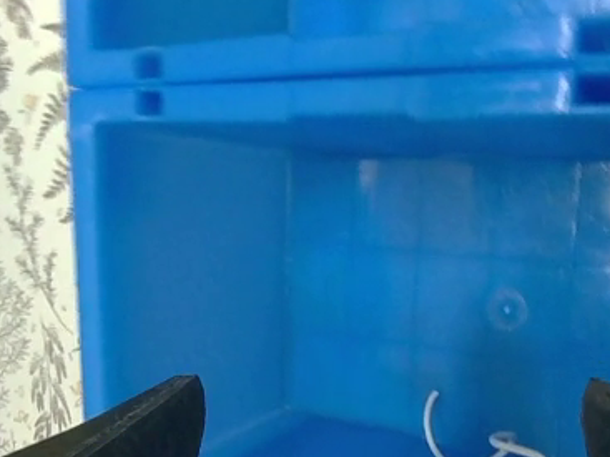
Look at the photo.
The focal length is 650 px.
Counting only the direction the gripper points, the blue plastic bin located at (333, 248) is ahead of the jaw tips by 13.7 cm.
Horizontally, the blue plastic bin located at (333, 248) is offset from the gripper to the left.
